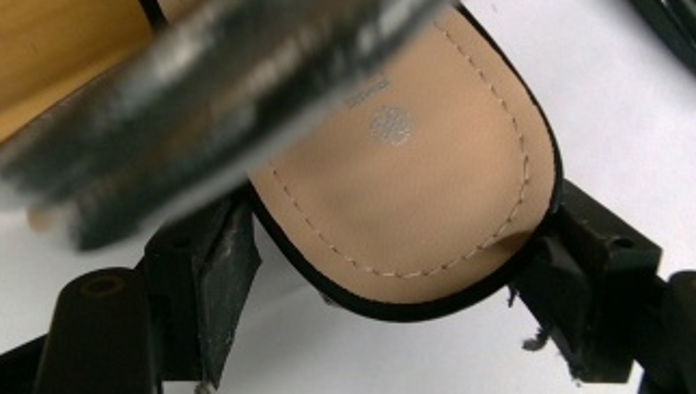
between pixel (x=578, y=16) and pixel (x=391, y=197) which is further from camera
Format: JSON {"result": "pixel (x=578, y=16)"}
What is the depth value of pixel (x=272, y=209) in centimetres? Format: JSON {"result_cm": 8.2}
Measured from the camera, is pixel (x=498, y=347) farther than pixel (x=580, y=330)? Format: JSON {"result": true}
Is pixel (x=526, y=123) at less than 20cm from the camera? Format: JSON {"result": true}
